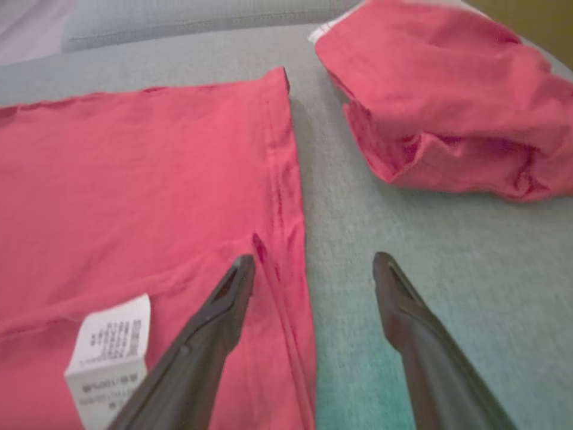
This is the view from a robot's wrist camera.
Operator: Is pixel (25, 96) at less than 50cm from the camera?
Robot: yes
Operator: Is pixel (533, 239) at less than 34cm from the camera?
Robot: yes
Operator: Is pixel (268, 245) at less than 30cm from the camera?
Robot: yes
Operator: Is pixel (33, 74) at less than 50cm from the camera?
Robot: yes
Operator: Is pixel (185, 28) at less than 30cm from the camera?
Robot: no
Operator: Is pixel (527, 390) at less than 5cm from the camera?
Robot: no
